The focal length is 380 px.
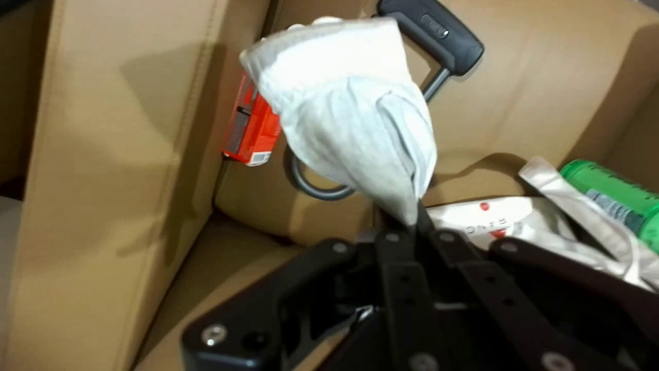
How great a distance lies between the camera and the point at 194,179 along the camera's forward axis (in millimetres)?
353

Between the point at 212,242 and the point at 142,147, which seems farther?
the point at 212,242

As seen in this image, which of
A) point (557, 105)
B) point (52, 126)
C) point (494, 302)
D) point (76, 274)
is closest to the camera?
point (494, 302)

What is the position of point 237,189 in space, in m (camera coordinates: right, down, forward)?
(-0.138, 0.005, 0.547)

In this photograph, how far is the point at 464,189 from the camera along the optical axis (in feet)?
1.806

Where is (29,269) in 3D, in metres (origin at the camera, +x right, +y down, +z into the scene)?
(-0.233, 0.064, 0.292)

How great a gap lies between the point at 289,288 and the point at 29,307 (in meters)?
0.318

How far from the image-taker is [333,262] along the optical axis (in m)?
0.114

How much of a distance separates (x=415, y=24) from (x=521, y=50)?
0.154 m

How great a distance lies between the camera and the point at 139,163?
272mm

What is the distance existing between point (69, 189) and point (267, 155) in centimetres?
26.5

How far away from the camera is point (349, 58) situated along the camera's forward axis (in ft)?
0.516

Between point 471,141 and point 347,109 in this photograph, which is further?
point 471,141

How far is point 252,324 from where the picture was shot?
0.089 metres

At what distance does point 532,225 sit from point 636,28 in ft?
0.988

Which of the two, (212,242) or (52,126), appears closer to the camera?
(52,126)

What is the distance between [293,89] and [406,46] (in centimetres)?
35.5

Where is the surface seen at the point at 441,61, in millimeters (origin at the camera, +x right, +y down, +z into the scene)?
(135, -154, 465)

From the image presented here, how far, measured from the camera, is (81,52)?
0.797ft

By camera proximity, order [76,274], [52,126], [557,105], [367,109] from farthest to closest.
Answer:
[557,105] → [76,274] → [52,126] → [367,109]

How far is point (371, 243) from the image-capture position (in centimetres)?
13.4

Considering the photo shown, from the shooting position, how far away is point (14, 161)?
0.906m

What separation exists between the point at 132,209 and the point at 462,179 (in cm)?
42.9
